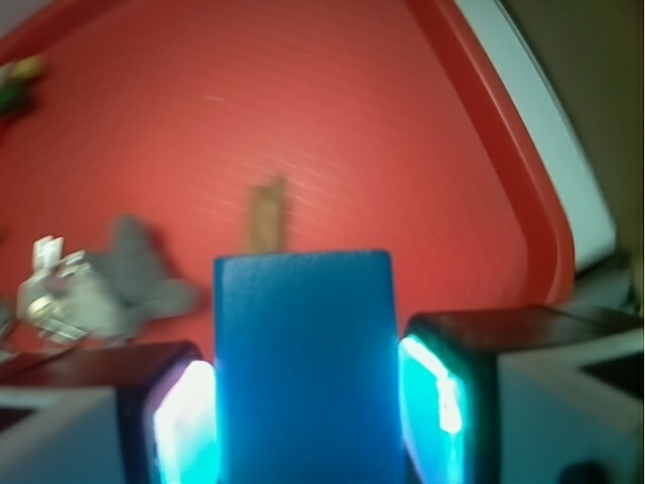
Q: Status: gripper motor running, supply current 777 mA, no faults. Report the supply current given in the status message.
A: 777 mA
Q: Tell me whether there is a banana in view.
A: No, there isn't.
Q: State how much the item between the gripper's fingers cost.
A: I can't tell its price from a photo.
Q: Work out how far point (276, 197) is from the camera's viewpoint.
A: approx. 185 mm
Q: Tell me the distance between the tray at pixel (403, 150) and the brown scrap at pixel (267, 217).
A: approx. 84 mm
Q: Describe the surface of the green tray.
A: The tray is red, not green; its surface looks lightly textured.
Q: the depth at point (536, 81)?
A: approx. 182 mm
